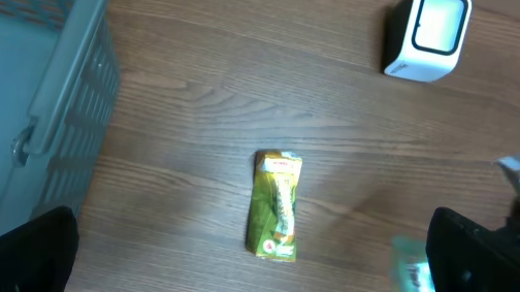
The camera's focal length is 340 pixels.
Which direction, left or right, aligns the end effector with the grey plastic shopping basket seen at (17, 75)?
left
To get my fingers lined up with the green snack bar, which way and how far do I move sideways in mm?
right 32
How far in the gripper's pointing direction does the green snack bar lie beyond the fingertips in mm? Just the number.
243
Is the grey plastic shopping basket still farther away than 540 millimetres along the line the tool tip is pointing? Reply YES or NO.
NO
